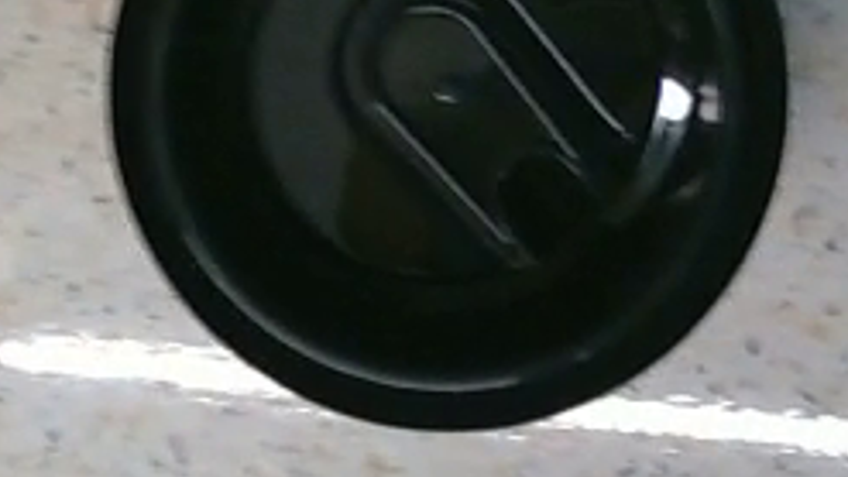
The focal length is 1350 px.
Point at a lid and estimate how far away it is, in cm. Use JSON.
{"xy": [454, 46], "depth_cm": 19.2}
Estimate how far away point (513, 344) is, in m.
0.18
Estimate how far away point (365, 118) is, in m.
0.20
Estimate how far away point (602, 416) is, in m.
0.24
